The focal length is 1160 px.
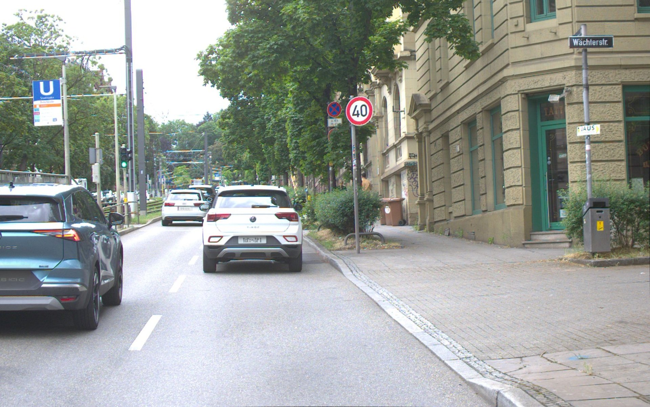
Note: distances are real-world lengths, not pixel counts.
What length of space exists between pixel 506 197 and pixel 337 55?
4999 millimetres

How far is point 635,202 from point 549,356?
31.3 feet

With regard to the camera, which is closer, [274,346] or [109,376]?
[109,376]

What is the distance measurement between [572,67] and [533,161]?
2.05 meters

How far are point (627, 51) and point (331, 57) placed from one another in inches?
267

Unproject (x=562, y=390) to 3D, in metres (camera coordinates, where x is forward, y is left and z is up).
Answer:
(8.00, -1.65, -1.31)

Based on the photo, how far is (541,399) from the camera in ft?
25.2

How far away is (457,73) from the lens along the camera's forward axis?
31.6 meters

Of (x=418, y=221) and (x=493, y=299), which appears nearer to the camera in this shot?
(x=493, y=299)

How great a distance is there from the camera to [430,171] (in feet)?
115

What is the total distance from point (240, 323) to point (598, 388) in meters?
5.90

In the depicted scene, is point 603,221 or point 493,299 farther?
point 603,221

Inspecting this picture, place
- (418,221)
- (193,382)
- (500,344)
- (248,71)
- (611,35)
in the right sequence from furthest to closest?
1. (418,221)
2. (248,71)
3. (611,35)
4. (500,344)
5. (193,382)

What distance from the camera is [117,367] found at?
393 inches

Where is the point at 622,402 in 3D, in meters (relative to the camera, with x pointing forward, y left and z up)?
(7.32, -1.89, -1.27)

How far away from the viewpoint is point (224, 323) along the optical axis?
13095 mm

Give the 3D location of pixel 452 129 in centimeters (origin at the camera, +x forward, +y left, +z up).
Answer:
(3137, -350, 187)

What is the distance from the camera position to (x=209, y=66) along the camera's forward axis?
27.4m

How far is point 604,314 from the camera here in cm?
1255

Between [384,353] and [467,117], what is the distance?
19.0 metres

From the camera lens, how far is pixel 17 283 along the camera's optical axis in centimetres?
1101

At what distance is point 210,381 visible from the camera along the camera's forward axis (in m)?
9.21

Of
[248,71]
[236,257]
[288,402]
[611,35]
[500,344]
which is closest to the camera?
[288,402]
